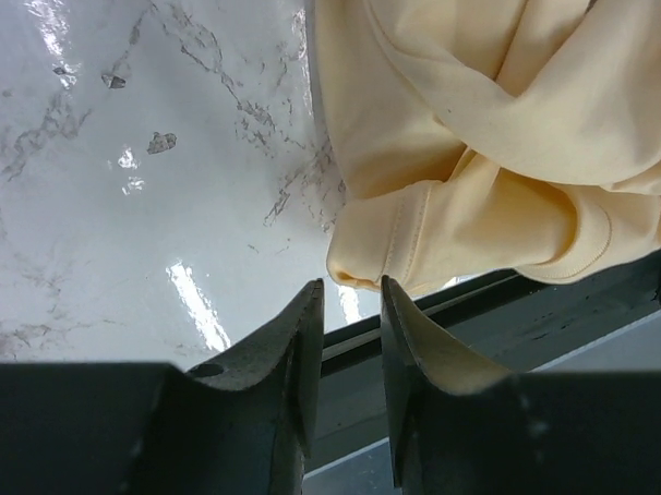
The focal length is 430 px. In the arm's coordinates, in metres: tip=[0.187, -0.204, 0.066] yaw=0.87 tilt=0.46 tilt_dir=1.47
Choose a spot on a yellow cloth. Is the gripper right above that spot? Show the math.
Yellow cloth: at (513, 124)
Where the gripper would land: (328, 251)
Error right in the picture ≈ 0.041 m
Error up in the picture ≈ 0.058 m
Picture right, in the arm's axes = (cos(yaw), sin(yaw)) = (cos(0.87), sin(0.87)) = (0.645, 0.764)
Picture up, in the arm's axes = (-sin(yaw), cos(yaw)) = (-0.764, 0.645)
Move = error right * picture right + error up * picture up = 0.041 * (0.645, 0.764) + 0.058 * (-0.764, 0.645) = (-0.018, 0.069) m
Target = tip + move = (0.187, -0.204) + (-0.018, 0.069) = (0.169, -0.135) m
Distance to move = sqrt((-0.018)^2 + 0.069^2) = 0.071 m
Lined up (within 0.02 m)? 0.071 >= 0.02, so no
